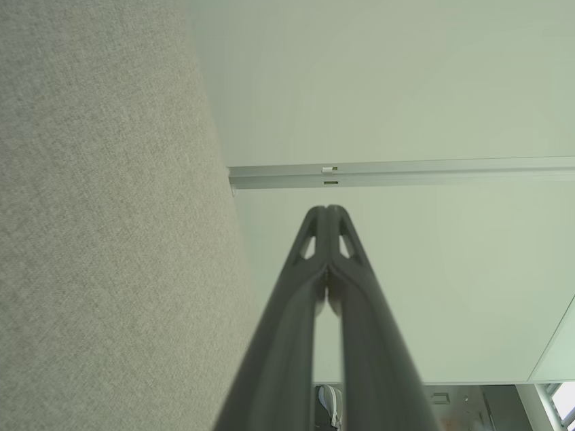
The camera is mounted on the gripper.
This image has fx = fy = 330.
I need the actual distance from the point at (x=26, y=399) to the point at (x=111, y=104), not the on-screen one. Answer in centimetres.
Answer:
15.5 cm
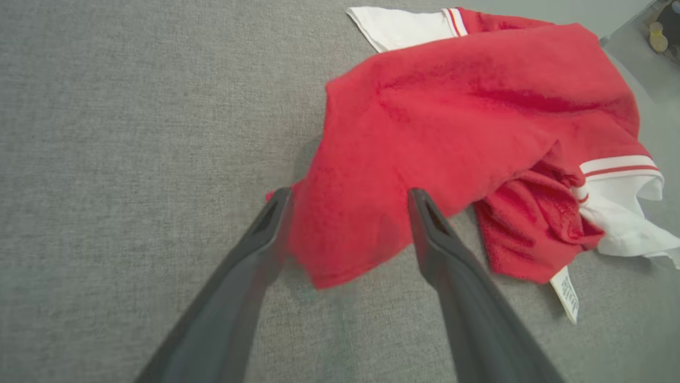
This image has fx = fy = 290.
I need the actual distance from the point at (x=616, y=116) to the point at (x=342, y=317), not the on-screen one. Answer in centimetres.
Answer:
25.2 cm
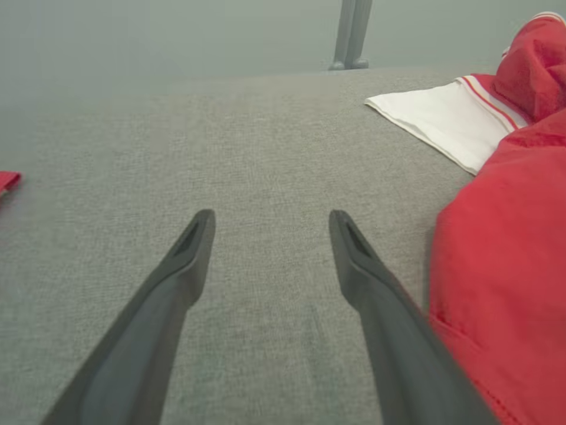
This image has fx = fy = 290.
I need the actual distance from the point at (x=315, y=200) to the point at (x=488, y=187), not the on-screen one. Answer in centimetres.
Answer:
9.6 cm
